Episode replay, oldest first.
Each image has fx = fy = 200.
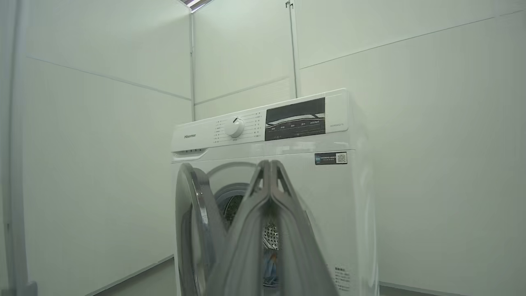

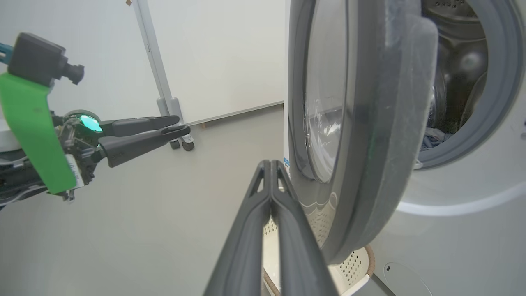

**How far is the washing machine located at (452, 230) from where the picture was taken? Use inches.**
13.0 inches.

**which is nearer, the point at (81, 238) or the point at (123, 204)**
The point at (81, 238).

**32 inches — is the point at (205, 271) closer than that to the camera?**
Yes.

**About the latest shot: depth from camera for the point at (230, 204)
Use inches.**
30.0 inches.

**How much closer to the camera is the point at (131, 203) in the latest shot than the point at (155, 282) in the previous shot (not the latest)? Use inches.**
16.8 inches.

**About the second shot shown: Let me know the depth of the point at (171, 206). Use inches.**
31.0 inches.

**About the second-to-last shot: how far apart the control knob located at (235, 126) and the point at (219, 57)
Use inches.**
47.7 inches.

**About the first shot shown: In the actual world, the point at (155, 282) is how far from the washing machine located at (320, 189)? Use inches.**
52.0 inches.

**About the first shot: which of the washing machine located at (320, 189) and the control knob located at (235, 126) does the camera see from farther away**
The control knob.

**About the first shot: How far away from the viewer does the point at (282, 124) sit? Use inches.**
18.7 inches.

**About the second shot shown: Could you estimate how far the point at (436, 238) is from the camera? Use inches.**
14.3 inches.

